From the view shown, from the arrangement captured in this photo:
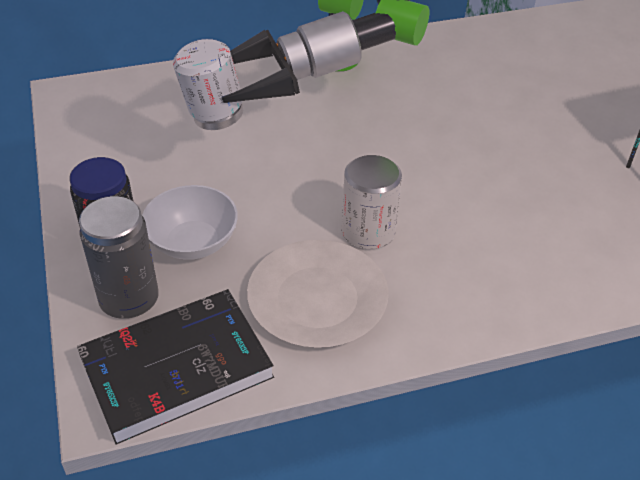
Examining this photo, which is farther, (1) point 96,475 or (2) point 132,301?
(1) point 96,475

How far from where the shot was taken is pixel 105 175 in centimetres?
104.0

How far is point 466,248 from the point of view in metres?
1.121

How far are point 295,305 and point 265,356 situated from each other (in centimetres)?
10.1

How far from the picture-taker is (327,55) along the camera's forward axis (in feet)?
3.460

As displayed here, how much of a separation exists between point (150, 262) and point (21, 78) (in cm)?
204.1

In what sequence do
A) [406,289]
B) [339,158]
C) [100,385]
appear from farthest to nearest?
[339,158], [406,289], [100,385]

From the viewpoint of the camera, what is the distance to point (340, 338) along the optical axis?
994mm

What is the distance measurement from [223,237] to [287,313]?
0.498ft

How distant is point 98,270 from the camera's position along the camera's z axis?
0.963 meters

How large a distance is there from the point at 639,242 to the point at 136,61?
212.8cm

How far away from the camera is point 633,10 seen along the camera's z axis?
1560 mm

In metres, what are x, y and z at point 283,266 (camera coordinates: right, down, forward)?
(-0.048, 0.035, 1.079)

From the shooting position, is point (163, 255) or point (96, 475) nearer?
point (163, 255)

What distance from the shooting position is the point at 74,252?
3.625ft

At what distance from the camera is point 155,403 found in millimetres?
915

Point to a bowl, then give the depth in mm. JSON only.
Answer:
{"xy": [190, 221], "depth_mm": 1142}

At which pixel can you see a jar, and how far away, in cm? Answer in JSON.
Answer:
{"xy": [119, 257], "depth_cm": 94.4}

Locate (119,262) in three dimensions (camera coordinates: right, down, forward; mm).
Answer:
(-230, 26, 949)
